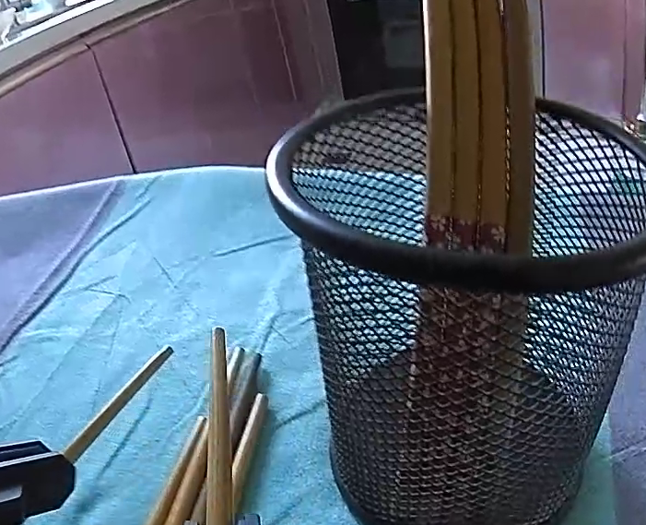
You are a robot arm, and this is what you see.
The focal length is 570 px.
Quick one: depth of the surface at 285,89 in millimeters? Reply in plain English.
The distance from the camera to the surface at 285,89 comes out to 2034 millimeters.

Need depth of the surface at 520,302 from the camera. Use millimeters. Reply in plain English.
The distance from the camera to the surface at 520,302 is 89 millimeters.

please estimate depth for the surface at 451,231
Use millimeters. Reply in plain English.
In this image, the depth of the surface at 451,231 is roughly 141 millimeters.

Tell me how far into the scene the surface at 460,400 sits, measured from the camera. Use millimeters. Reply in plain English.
The distance from the camera to the surface at 460,400 is 106 millimeters.

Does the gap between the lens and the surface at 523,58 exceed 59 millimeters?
yep

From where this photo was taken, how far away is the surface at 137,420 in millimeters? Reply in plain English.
The camera sees the surface at 137,420 at a depth of 189 millimeters.

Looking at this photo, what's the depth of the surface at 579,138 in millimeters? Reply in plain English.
The camera depth at the surface at 579,138 is 136 millimeters.

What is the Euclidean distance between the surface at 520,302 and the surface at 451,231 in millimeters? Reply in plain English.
A straight line from the surface at 520,302 to the surface at 451,231 would be 54 millimeters long.

